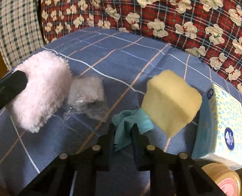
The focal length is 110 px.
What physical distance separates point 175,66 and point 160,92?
17.7 centimetres

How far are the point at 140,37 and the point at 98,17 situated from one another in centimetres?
23.5

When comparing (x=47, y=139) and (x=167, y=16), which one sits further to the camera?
(x=167, y=16)

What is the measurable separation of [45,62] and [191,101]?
0.148 m

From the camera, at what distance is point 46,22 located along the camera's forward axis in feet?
1.538

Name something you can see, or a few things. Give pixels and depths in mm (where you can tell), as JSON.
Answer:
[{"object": "teal cloth", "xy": [130, 127], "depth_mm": 115}, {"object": "dotted tissue box", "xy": [226, 122]}, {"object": "roll", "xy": [40, 90], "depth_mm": 66}, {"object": "blue checked bedsheet", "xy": [103, 52], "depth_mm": 243}, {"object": "yellow sponge", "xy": [171, 101], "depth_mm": 102}, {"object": "crumpled clear plastic bag", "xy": [87, 99]}]

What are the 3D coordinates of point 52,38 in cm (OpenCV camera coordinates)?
(-49.2, -42.5, 56.3)

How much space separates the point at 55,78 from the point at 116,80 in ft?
0.394

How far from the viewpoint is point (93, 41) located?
0.965 feet

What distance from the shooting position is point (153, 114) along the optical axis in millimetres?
132

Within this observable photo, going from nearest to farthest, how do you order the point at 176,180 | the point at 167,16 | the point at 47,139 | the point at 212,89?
1. the point at 176,180
2. the point at 47,139
3. the point at 212,89
4. the point at 167,16

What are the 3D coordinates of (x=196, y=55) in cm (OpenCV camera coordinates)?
(26.4, -15.0, 28.6)

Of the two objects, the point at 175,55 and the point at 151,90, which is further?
the point at 175,55

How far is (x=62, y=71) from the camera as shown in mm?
76

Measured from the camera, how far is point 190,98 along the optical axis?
0.098 metres

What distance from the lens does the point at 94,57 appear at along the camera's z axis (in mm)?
226

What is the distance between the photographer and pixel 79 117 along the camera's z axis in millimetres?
134

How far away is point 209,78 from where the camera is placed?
23.2 cm
